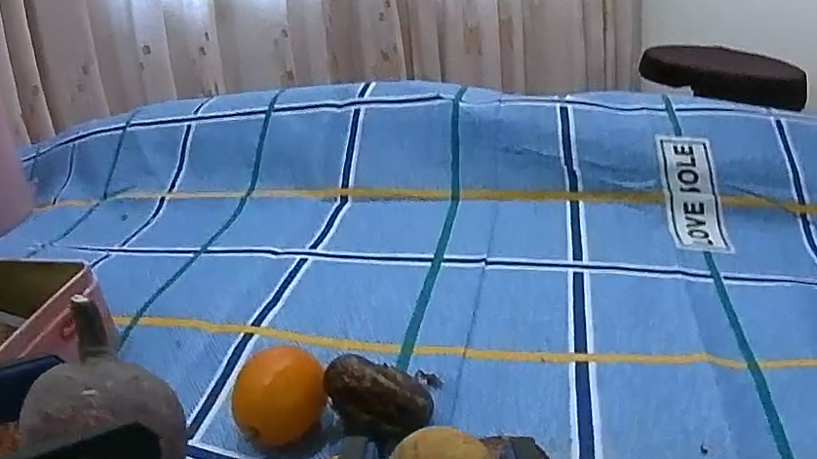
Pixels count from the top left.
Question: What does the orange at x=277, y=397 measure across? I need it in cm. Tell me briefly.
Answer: 3.9 cm, roughly.

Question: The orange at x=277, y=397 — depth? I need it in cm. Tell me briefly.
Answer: Roughly 20.8 cm.

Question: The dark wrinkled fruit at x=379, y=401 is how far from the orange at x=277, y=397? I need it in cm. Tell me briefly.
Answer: approx 3.7 cm

